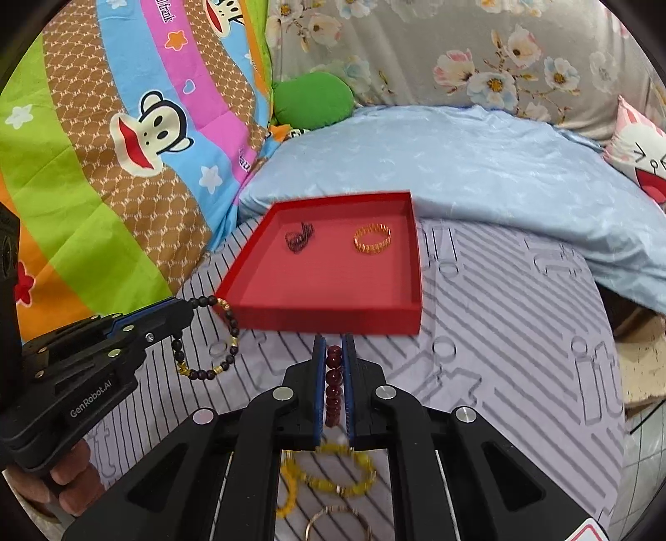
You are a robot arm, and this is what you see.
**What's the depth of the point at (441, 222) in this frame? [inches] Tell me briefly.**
About 15.1 inches from the camera.

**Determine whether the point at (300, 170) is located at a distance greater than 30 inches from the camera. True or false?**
False.

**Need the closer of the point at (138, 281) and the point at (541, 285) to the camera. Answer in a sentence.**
It's the point at (541, 285).

